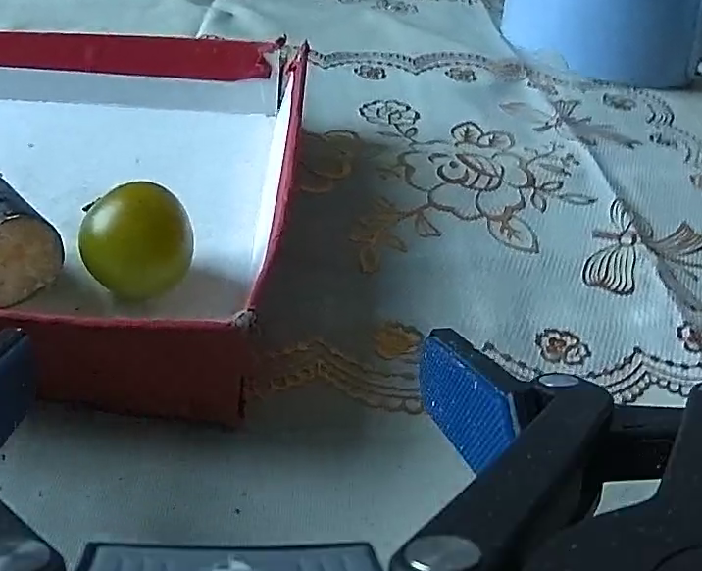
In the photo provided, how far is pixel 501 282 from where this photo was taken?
0.255 m

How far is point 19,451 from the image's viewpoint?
0.170 m

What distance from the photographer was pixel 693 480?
74 mm

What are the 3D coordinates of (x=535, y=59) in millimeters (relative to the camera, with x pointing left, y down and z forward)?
(-124, -142, 453)

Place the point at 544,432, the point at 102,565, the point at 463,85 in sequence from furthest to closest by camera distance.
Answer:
the point at 463,85 → the point at 544,432 → the point at 102,565

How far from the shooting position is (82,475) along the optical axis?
169 millimetres

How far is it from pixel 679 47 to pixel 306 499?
39.2cm

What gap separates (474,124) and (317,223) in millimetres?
127

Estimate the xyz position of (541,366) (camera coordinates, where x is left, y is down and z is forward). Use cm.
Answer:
(-5.9, 2.6, 22.1)

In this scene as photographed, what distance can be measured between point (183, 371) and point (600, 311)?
0.479 ft

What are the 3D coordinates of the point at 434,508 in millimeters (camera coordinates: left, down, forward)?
(-22, 55, 176)

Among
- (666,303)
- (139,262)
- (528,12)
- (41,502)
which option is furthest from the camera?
(528,12)

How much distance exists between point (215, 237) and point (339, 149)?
0.092 m

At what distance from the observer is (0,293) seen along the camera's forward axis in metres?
0.202

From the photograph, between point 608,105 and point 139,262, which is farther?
point 608,105

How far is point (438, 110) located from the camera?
1.218 ft

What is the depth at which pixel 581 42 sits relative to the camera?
0.435 m

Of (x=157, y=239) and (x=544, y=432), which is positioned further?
(x=157, y=239)

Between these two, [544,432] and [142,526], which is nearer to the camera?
[544,432]

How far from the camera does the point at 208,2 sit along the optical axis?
1.598 ft

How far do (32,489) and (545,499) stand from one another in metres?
0.133

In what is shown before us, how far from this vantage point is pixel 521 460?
8.1cm

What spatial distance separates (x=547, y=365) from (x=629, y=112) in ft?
0.792
